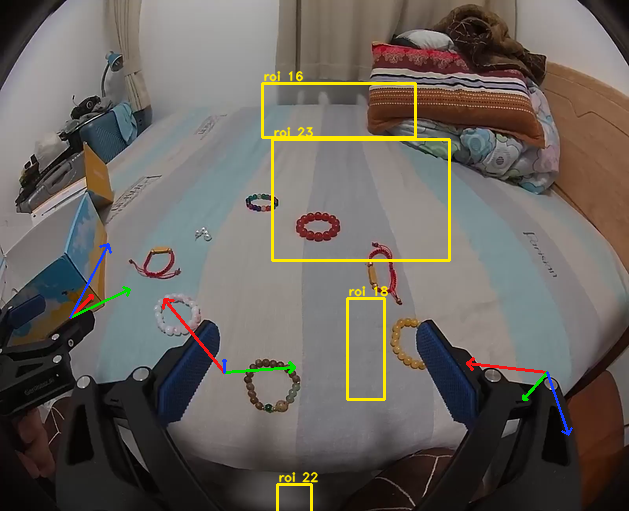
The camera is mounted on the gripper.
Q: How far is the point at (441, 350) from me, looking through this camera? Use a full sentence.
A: The depth of the point at (441, 350) is 0.083 m.
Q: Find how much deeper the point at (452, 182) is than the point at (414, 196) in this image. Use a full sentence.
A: Relative to the camera, the point at (452, 182) is deeper than the point at (414, 196) by 0.080 m.
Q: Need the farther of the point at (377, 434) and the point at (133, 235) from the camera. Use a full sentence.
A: Out of the point at (377, 434) and the point at (133, 235), the one further from the camera is the point at (133, 235).
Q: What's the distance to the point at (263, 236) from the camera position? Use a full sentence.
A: The distance from the camera to the point at (263, 236) is 0.392 m.
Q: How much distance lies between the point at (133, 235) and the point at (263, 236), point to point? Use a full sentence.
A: The distance from the point at (133, 235) to the point at (263, 236) is 0.291 m.
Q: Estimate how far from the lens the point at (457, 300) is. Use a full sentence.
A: From the viewpoint of this photo, the point at (457, 300) is 0.306 m away.
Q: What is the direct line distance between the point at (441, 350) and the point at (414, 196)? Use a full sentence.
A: The distance from the point at (441, 350) to the point at (414, 196) is 0.490 m.
